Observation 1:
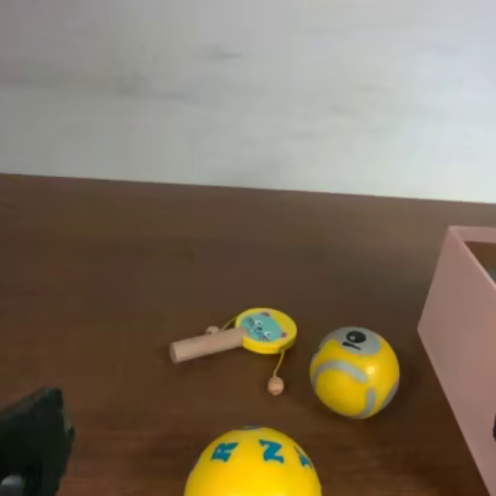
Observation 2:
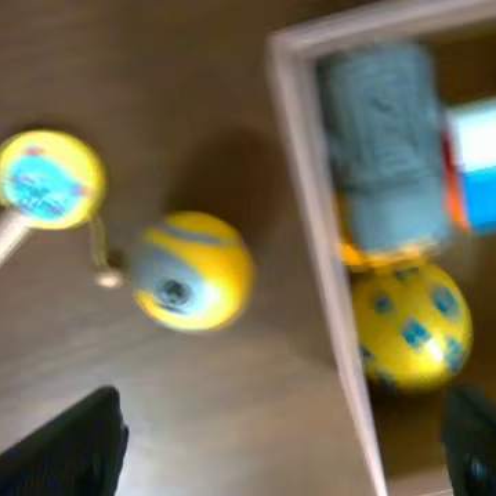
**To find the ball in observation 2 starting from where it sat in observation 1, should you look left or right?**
left

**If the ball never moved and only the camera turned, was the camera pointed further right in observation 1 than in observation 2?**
no

